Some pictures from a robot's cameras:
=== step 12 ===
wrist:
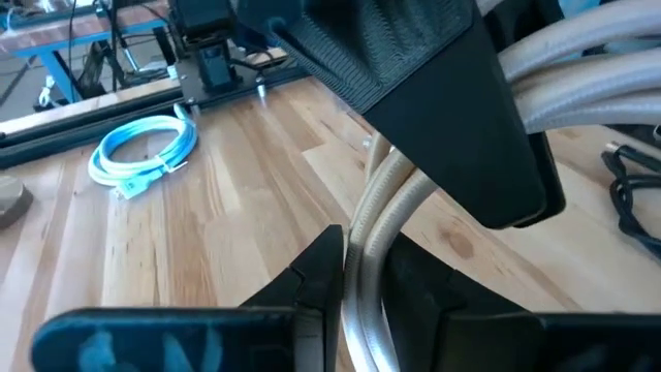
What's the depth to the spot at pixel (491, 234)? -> approx. 0.286m
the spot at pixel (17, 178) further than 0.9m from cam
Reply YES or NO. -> NO
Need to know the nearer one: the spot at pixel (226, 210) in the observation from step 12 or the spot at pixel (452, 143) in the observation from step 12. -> the spot at pixel (452, 143) in the observation from step 12
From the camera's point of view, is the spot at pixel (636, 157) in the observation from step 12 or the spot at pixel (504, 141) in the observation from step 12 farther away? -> the spot at pixel (636, 157) in the observation from step 12
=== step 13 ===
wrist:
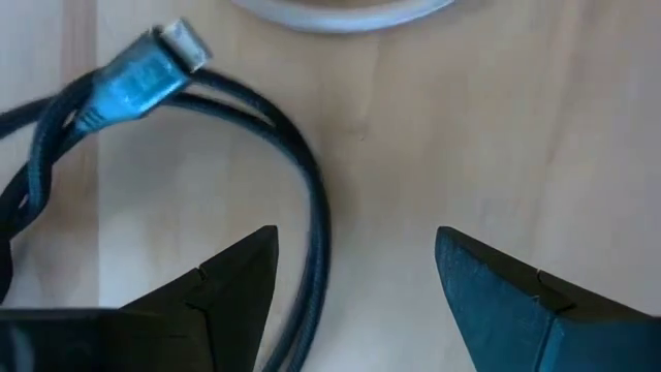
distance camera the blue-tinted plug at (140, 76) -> approx. 0.079m
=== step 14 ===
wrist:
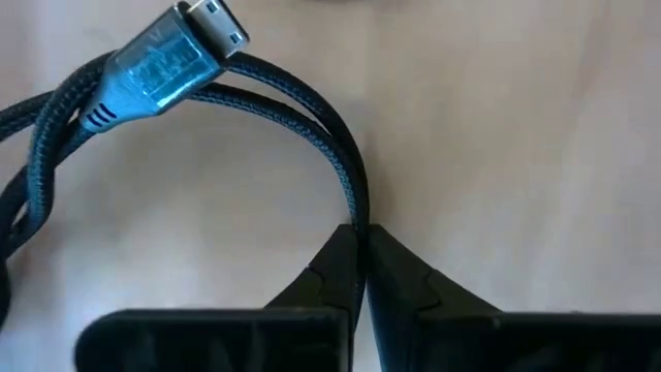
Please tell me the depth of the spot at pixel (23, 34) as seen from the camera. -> approx. 0.085m
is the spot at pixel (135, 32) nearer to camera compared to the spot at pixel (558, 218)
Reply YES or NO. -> YES
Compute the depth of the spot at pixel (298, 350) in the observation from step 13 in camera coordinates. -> approx. 0.125m
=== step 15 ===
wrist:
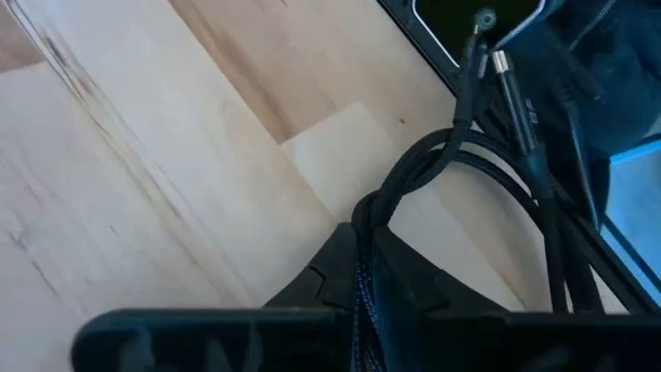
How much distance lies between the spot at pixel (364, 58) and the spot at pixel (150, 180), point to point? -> approx. 0.104m
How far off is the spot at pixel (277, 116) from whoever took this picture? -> approx. 0.123m
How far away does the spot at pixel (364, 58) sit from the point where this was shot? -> approx. 0.153m
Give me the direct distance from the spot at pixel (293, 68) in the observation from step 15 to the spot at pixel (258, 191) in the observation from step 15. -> approx. 0.055m
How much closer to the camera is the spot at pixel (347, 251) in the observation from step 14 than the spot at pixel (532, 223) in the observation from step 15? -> 0.071m
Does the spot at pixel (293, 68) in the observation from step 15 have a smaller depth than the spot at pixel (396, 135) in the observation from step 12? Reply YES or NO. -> NO
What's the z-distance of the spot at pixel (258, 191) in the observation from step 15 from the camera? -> approx. 0.110m
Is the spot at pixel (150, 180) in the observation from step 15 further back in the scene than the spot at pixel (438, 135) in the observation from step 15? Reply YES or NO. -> NO
